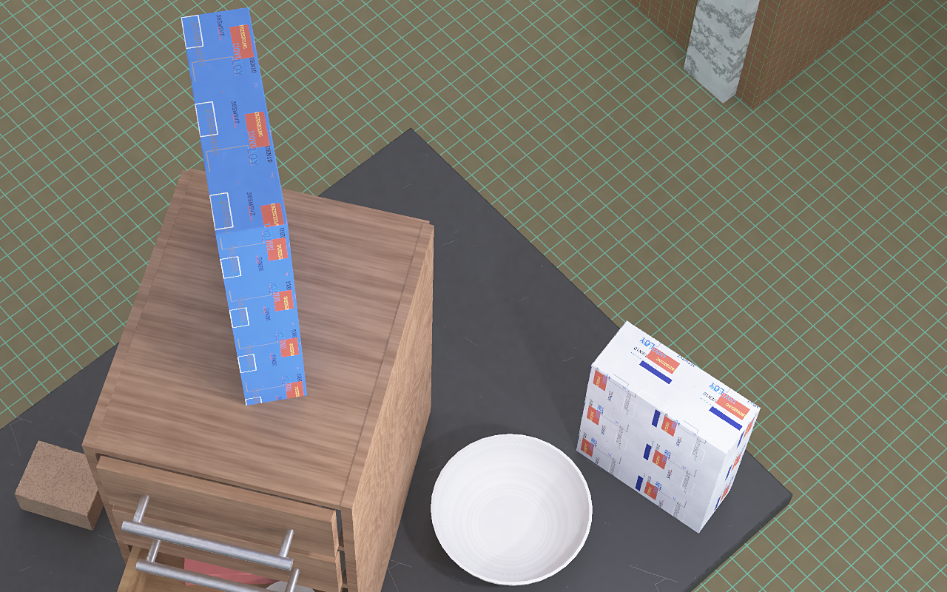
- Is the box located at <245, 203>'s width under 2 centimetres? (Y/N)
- N
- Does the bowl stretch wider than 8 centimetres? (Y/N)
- Y
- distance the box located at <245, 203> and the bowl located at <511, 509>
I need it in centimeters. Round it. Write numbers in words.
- seventy-three centimetres
